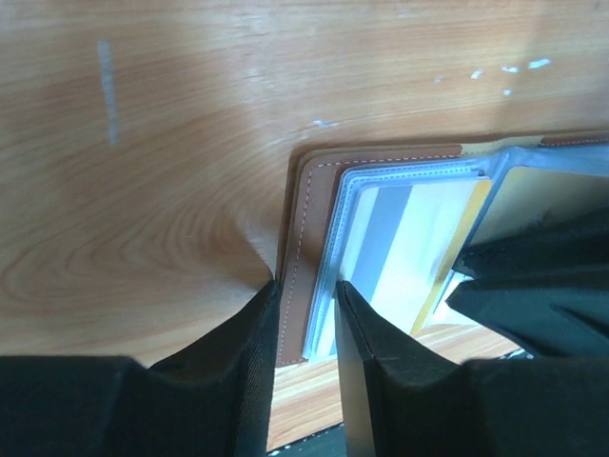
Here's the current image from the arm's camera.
The point at column 562, row 373 appears at a camera distance of 3.3 centimeters.
Ranking the point at column 158, row 193 and the point at column 238, row 342 by depth, the farther comes out as the point at column 158, row 193.
Of the point at column 433, row 387 and the point at column 512, row 28, the lower depth value goes to the point at column 433, row 387.
Comparing how far the point at column 511, row 140 and the point at column 244, row 99 are from the camera, the farther is the point at column 511, row 140.
A straight line from the point at column 512, row 28 to the point at column 158, row 193 would be 11.4 centimeters long.
Measured in 3D, the distance from the point at column 433, row 387 to the point at column 562, row 373 is 1.0 centimeters.
The distance of the point at column 238, row 342 from the point at column 511, row 140 is about 12.8 centimeters.
